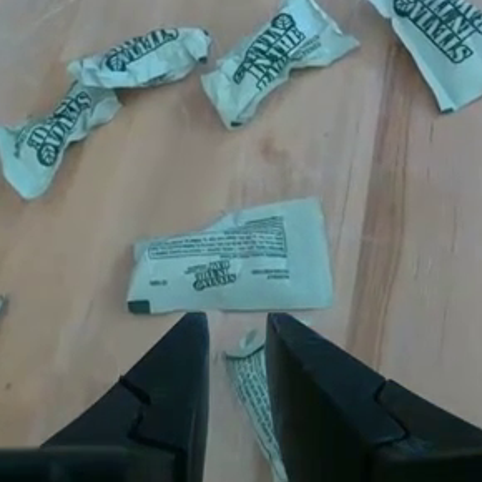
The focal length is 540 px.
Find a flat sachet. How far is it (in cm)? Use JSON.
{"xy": [233, 261], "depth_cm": 16.3}
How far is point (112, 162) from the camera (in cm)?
19.7
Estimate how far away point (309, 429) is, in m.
0.082
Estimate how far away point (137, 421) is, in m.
0.064
